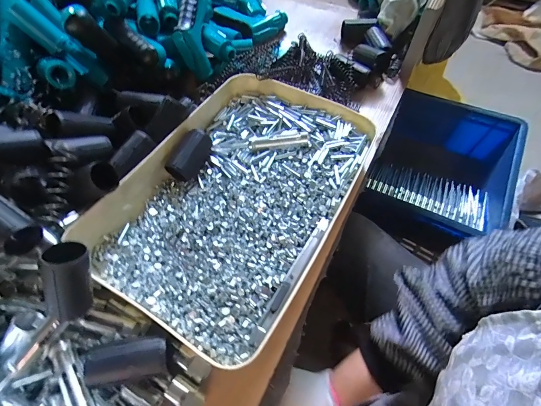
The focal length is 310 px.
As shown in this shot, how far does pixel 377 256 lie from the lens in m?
0.483

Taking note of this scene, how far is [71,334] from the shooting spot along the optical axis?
28.2 centimetres

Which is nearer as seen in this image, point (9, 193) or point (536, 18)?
point (9, 193)

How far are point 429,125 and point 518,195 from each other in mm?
269

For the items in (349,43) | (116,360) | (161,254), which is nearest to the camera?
(116,360)

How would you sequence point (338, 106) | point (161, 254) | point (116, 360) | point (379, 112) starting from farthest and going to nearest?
point (379, 112) → point (338, 106) → point (161, 254) → point (116, 360)

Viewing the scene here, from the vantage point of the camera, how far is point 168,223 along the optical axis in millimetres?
350

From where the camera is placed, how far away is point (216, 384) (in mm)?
265

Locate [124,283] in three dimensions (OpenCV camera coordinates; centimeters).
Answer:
(-14.5, 8.0, 30.4)

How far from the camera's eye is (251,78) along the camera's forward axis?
43.3 centimetres

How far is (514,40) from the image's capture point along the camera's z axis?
146.1 cm

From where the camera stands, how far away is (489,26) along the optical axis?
5.125 feet

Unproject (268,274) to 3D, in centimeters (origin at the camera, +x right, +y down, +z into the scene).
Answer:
(-0.2, 6.7, 28.8)

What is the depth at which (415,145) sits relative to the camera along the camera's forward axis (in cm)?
83.2

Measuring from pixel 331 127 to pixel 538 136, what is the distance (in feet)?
4.971

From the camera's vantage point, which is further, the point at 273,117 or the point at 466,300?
the point at 273,117

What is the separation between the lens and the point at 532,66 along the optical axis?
1.396 m

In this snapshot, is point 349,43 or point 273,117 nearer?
point 273,117

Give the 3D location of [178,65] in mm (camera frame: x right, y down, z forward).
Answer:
(-140, -210, 468)

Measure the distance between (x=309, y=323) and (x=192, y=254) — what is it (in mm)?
536

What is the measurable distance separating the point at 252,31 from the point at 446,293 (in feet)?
1.674

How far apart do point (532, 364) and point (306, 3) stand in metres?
0.701

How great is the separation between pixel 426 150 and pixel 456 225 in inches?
13.25
